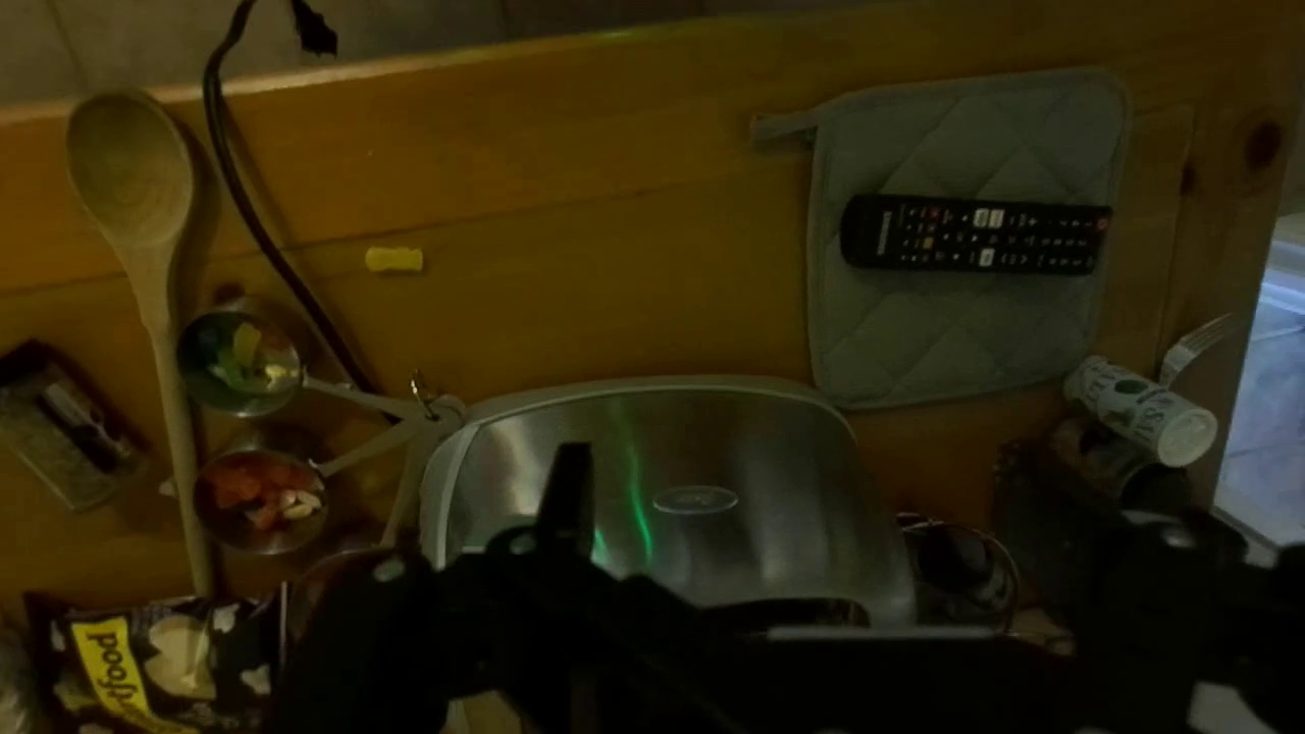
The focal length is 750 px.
**From the remote at [977, 236] to the grey potholder at [917, 353]: what is the 3D move in camera-relative left/right, up/down and forward/back? Answer in cm. Positive means right and up and forward. Format: JSON**
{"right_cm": -1.9, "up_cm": -7.0, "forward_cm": 5.1}

**Looking at the gripper camera image, is the remote narrower than 7 cm? Format: JSON**
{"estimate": true}

